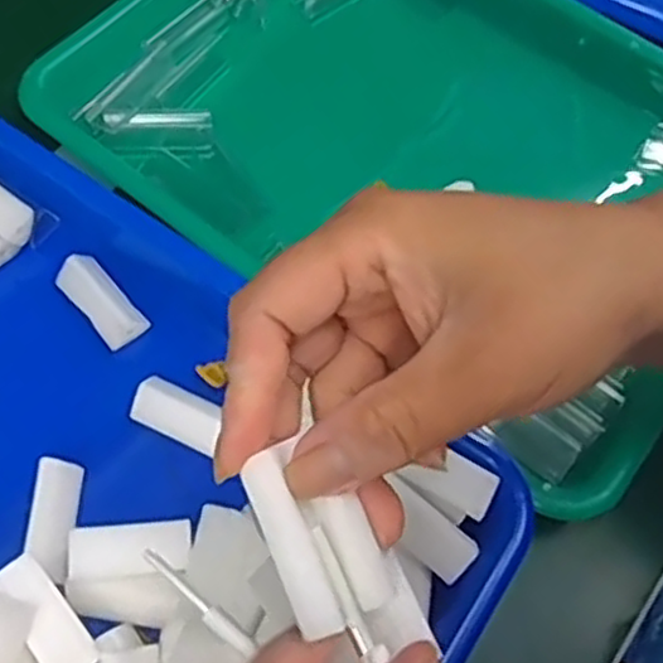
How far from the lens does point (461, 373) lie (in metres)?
0.199

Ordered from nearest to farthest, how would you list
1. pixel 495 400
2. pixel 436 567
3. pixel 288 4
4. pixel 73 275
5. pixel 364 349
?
pixel 495 400
pixel 364 349
pixel 436 567
pixel 73 275
pixel 288 4

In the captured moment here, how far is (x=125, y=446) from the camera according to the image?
355mm

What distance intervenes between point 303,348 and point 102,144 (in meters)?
0.219

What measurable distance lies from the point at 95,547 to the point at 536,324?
0.193 meters

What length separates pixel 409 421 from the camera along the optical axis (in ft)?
0.650

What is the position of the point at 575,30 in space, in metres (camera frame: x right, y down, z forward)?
(0.134, -0.166, 0.454)

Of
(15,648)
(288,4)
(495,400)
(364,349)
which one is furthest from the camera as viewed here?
(288,4)

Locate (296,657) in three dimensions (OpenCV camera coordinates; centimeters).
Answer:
(-0.9, 7.6, 20.4)

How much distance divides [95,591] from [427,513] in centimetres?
12.7

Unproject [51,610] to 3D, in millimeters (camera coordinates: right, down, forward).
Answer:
(-98, 97, 294)

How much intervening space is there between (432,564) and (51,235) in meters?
0.225

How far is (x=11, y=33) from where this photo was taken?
2.037m

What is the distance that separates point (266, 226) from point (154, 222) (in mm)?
54

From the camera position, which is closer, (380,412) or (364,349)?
(380,412)

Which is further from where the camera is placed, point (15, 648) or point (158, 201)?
point (158, 201)

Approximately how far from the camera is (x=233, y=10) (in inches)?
17.78

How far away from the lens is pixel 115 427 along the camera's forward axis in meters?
0.360

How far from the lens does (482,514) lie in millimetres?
325

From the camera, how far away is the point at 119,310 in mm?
360

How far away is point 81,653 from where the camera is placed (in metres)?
0.294

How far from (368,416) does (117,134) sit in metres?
0.259

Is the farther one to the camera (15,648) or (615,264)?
(15,648)
